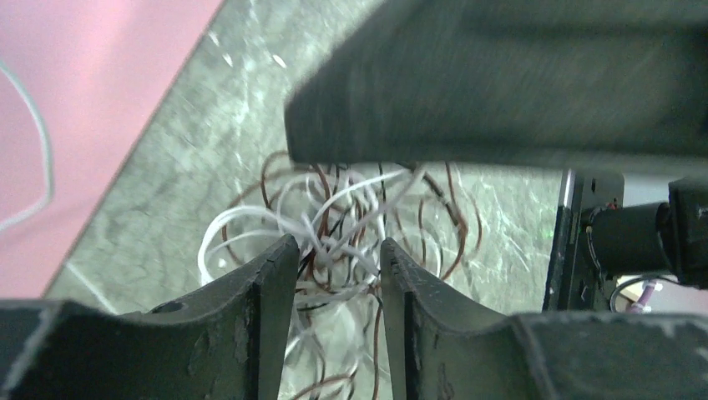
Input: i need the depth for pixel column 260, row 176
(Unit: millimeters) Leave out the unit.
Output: 207
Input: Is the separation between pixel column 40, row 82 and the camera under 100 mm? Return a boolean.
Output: false
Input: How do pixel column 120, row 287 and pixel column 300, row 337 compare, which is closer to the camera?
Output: pixel column 120, row 287
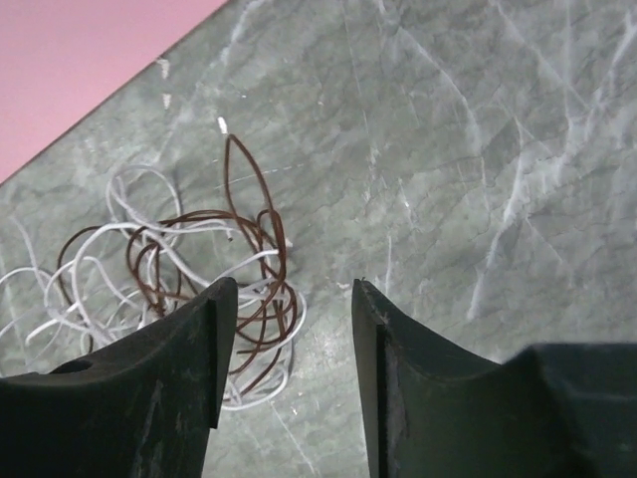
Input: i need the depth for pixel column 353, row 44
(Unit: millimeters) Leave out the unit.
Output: 194
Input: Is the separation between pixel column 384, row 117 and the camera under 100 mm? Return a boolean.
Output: false
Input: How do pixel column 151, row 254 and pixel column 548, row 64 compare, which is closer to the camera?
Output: pixel column 548, row 64
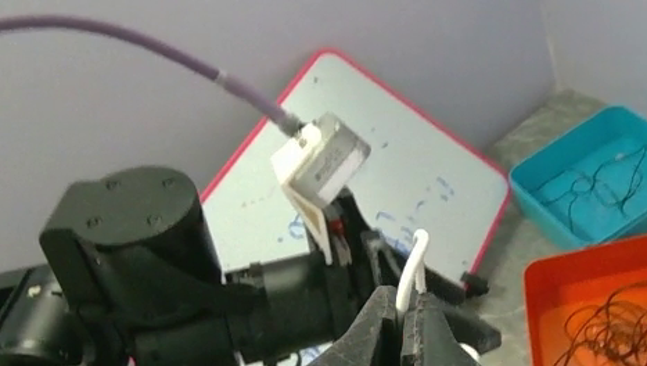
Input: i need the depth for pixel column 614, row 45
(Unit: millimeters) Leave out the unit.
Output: 769
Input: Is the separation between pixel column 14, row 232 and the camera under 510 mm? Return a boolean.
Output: false
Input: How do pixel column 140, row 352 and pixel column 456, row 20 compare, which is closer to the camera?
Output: pixel column 140, row 352
